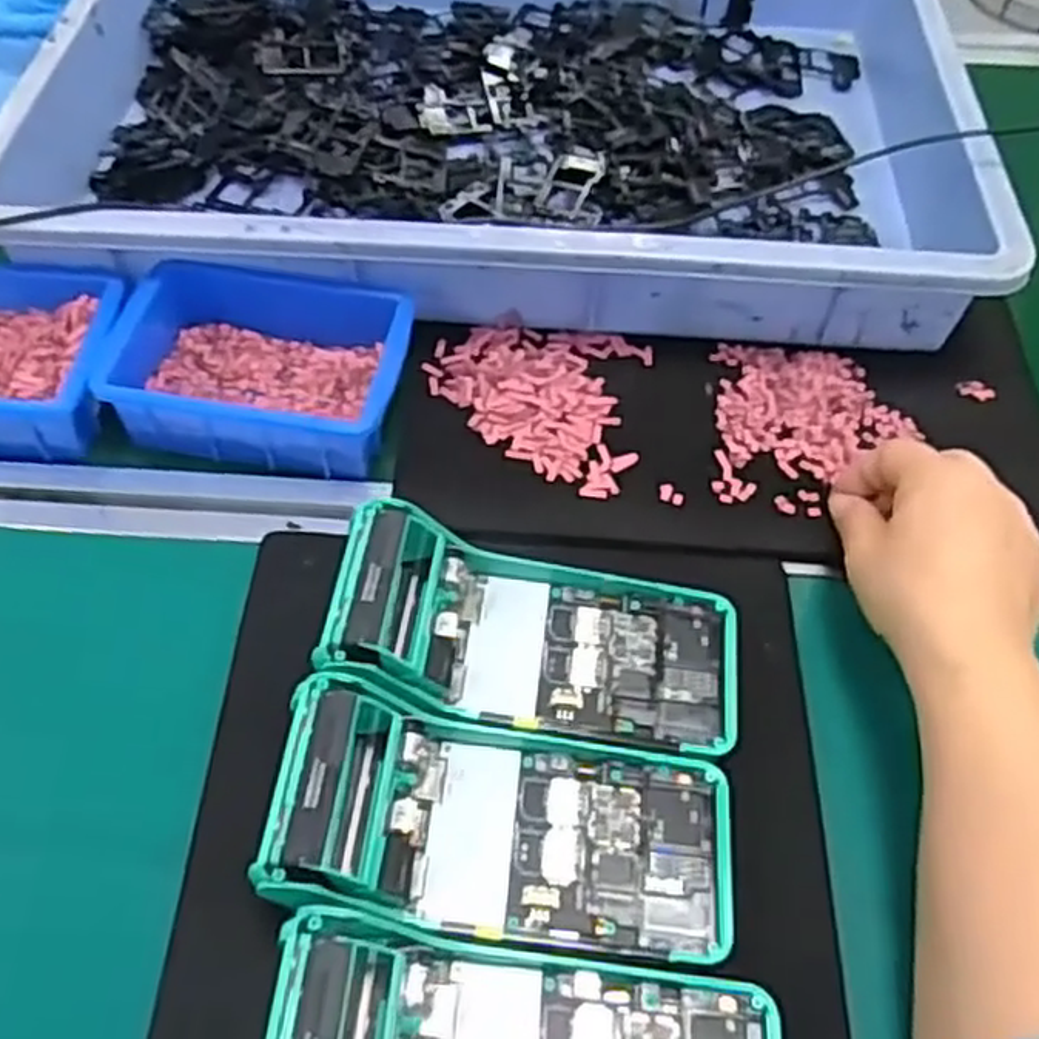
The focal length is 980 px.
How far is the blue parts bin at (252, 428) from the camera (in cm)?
51.4
